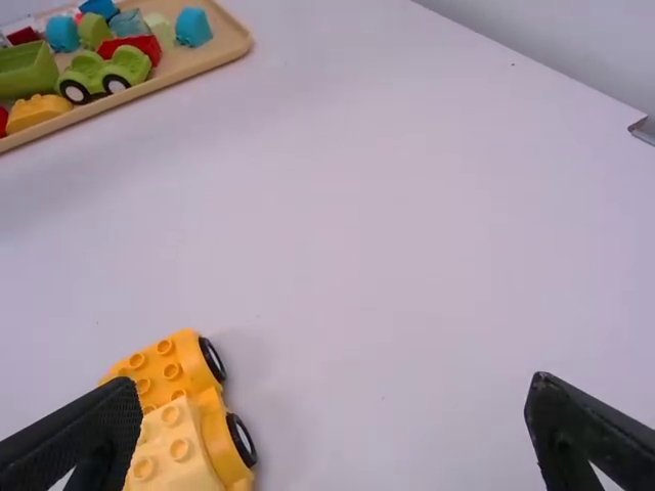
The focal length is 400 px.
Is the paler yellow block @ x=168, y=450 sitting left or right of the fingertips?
Left.
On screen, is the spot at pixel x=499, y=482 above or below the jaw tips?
Below.
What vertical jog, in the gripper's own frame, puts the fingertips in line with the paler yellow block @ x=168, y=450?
Down: 8.0 cm.
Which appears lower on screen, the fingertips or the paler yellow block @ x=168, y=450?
The paler yellow block @ x=168, y=450.
